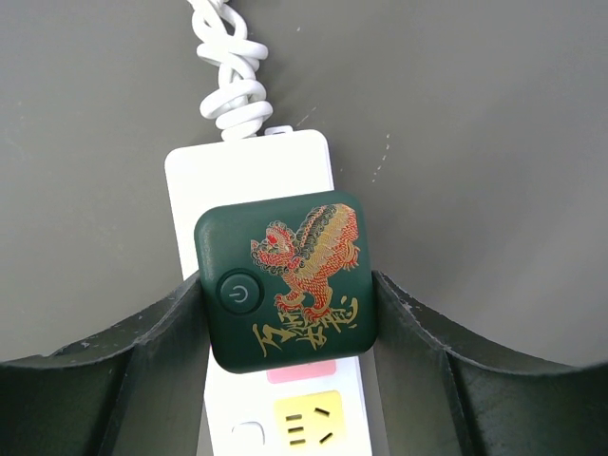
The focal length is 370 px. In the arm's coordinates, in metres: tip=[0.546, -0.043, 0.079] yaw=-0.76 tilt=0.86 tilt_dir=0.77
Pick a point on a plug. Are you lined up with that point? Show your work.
Plug: at (311, 423)
Where the gripper would land if lowered straight down: (294, 281)
Gap right in the picture: about 0.010 m
Gap up in the picture: about -0.073 m
Picture right, in the arm's axes = (cos(yaw), sin(yaw)) = (cos(-0.76), sin(-0.76)) = (0.725, -0.689)
Picture up, in the arm's axes = (-sin(yaw), cos(yaw)) = (0.689, 0.725)
Move = gap right * picture right + gap up * picture up = 0.010 * (0.725, -0.689) + (-0.073) * (0.689, 0.725) = (-0.043, -0.060) m
Target = tip + move = (0.546, -0.043) + (-0.043, -0.060) = (0.503, -0.103) m
Distance to move = sqrt((-0.043)^2 + (-0.060)^2) = 0.074 m
Lined up (within 0.02 m)? 0.074 >= 0.02, so no
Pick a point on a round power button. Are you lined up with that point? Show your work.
Round power button: at (239, 289)
Where the gripper would land if lowered straight down: (294, 281)
Gap right in the picture: about -0.019 m
Gap up in the picture: about 0.003 m
Picture right, in the arm's axes = (cos(yaw), sin(yaw)) = (cos(-0.76), sin(-0.76)) = (0.725, -0.689)
Picture up, in the arm's axes = (-sin(yaw), cos(yaw)) = (0.689, 0.725)
Move = gap right * picture right + gap up * picture up = -0.019 * (0.725, -0.689) + 0.003 * (0.689, 0.725) = (-0.012, 0.015) m
Target = tip + move = (0.546, -0.043) + (-0.012, 0.015) = (0.534, -0.028) m
Distance to move = sqrt((-0.012)^2 + 0.015^2) = 0.019 m
Lined up (within 0.02 m)? 0.019 < 0.02, so yes
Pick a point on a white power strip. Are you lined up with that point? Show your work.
White power strip: at (271, 166)
Where the gripper would land if lowered straight down: (294, 281)
Gap right in the picture: about -0.011 m
Gap up in the picture: about 0.050 m
Picture right, in the arm's axes = (cos(yaw), sin(yaw)) = (cos(-0.76), sin(-0.76)) = (0.725, -0.689)
Picture up, in the arm's axes = (-sin(yaw), cos(yaw)) = (0.689, 0.725)
Move = gap right * picture right + gap up * picture up = -0.011 * (0.725, -0.689) + 0.050 * (0.689, 0.725) = (0.026, 0.044) m
Target = tip + move = (0.546, -0.043) + (0.026, 0.044) = (0.572, 0.001) m
Distance to move = sqrt(0.026^2 + 0.044^2) = 0.051 m
Lined up (within 0.02 m)? 0.051 >= 0.02, so no
